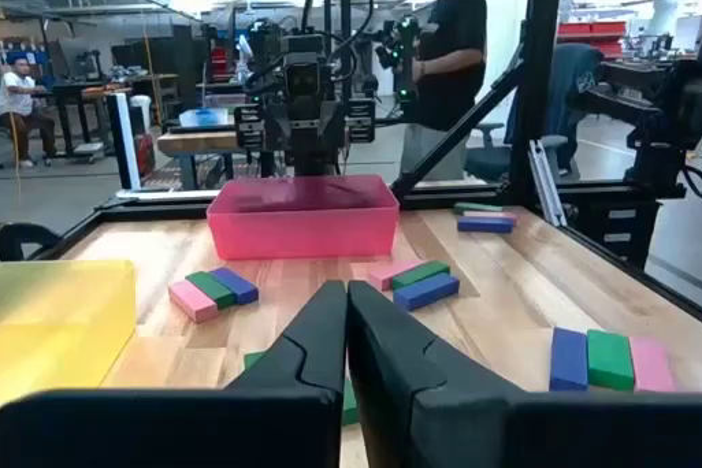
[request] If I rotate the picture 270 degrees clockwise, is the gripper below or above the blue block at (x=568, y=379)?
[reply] below
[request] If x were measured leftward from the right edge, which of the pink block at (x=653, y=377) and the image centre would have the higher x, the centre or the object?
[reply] the centre
